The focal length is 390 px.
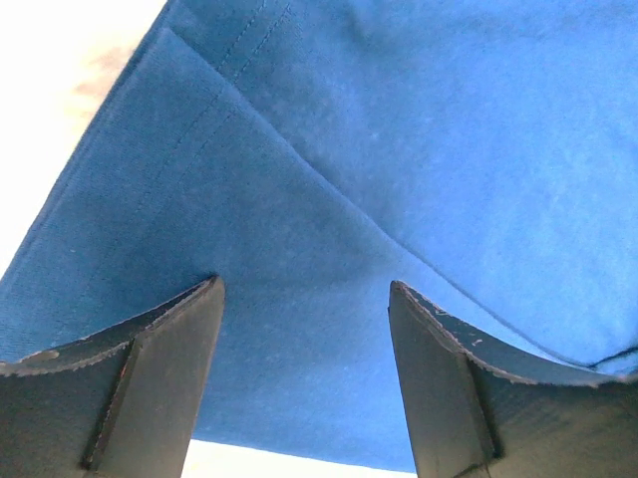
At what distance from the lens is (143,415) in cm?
8.7

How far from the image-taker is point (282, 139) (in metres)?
0.139

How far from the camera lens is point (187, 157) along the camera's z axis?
0.129 meters

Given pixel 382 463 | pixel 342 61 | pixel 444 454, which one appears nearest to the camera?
pixel 444 454

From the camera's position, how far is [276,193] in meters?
0.144

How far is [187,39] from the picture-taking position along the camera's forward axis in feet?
0.378

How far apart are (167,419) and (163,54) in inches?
4.06

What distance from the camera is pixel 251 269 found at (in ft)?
0.500

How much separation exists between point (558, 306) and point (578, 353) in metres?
0.060

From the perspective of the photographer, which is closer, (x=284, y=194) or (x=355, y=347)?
(x=284, y=194)

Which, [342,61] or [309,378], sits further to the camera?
[309,378]

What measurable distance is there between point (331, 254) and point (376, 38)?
0.273 feet

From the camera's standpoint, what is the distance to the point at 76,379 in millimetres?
64

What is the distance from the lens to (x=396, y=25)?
138mm

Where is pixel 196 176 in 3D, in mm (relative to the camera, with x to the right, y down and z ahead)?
(-41, -22, 132)

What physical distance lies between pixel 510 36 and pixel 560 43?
3.1cm

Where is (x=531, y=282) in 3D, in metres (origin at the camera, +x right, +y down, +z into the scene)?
(0.130, 0.025, 0.235)
